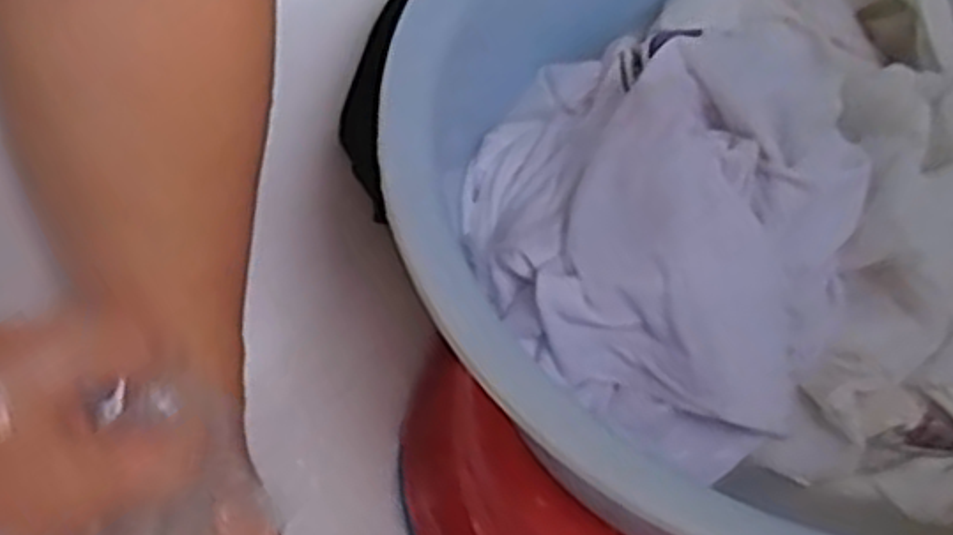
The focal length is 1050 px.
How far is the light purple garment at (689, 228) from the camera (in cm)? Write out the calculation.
Edges: (692, 28), (692, 478)
True span ≈ 17.2 cm
Span in pixels = 478 − 28 = 450 px
Distance = focal length × true span / span in pixels = 1050 × 17.2 / 450 = 40.1 cm
